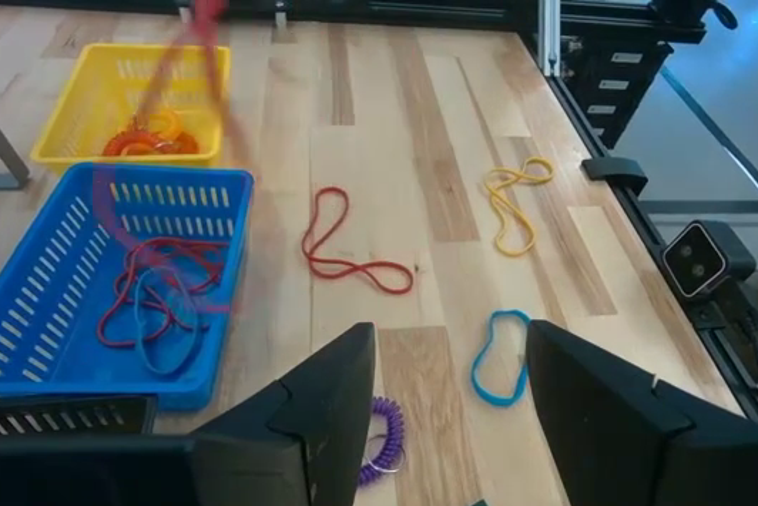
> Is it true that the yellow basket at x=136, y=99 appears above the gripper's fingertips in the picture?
yes
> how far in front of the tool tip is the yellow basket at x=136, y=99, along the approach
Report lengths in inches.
13 inches
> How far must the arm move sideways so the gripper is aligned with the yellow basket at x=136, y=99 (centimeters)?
left: 26 centimeters
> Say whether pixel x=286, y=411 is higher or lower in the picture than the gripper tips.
lower
